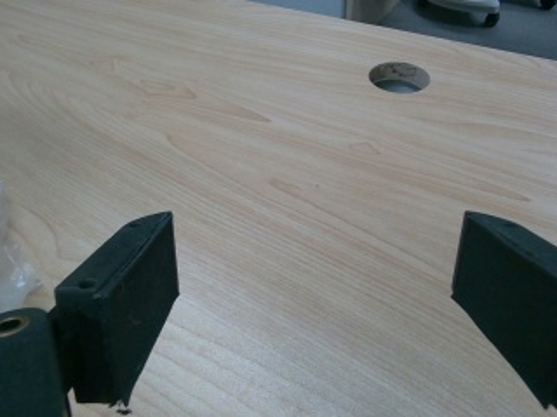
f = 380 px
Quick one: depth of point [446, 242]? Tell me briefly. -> From where the picture was taken, point [446, 242] is about 19.7 cm away.
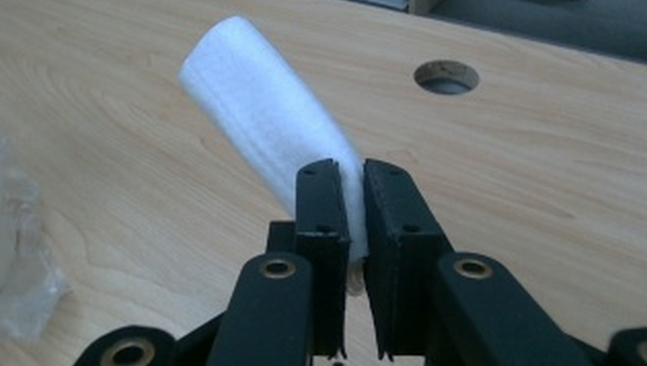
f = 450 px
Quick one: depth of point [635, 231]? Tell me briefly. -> From where the picture was taken, point [635, 231] is about 23.3 cm away.
